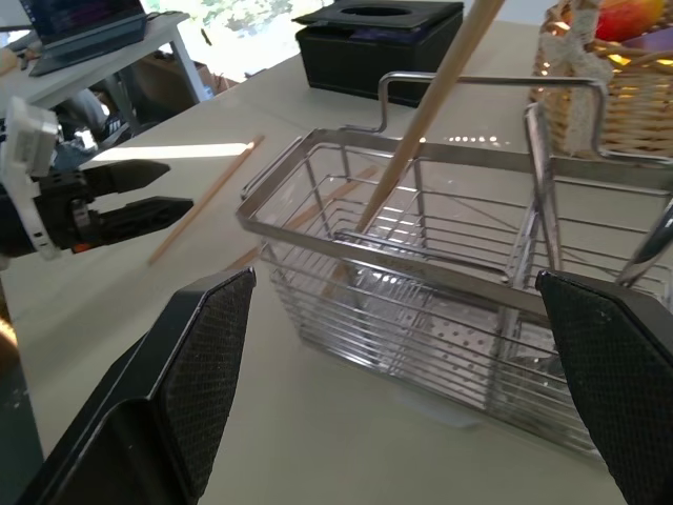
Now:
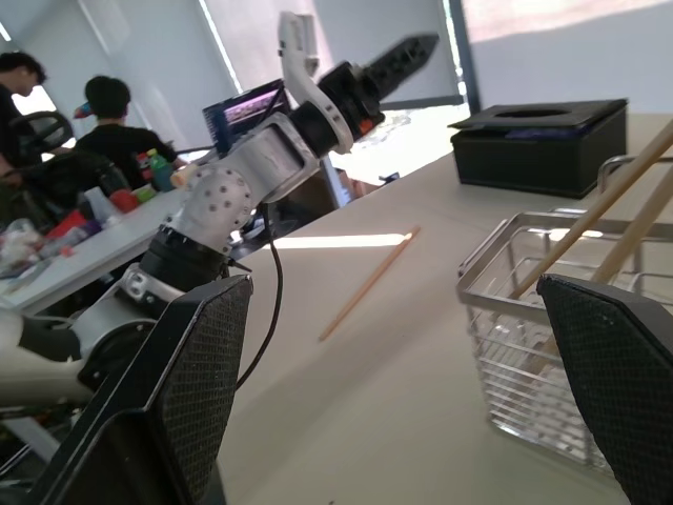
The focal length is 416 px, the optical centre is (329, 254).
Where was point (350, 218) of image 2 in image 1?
[195, 123]
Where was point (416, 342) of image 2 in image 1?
[247, 259]
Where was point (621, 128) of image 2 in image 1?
[452, 36]
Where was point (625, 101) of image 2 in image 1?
[461, 5]
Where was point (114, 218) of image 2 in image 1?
out of view
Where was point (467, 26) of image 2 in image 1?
out of view
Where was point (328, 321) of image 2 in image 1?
[160, 242]
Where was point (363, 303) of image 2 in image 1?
[198, 220]
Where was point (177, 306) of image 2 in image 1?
on the gripper
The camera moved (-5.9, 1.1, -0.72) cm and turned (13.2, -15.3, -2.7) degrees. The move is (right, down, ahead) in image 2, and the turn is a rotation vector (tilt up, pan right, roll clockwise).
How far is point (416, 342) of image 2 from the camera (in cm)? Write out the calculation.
Match in image 1: (247, 259)
Lens distortion: small
With the camera's turn undone = (247, 259) rotated by (-13.2, 15.3, 2.7) degrees = (356, 355)
Shift in x = 356 - 416 = -60 px
Pixels from centre = 356 - 329 = 27 px
Depth = (focal length * move right - pixels from centre * move ahead) / shift = (416 * (-5.9) - 27 * (-0.72)) / (-60) = (-2454.4 - (-19.44)) / (-60) = -2434.96 / (-60) = 40.6 cm
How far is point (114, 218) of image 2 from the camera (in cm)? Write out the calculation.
Match in image 1: out of view, so can't triangulate
Estimated depth ≈ 145.3 cm
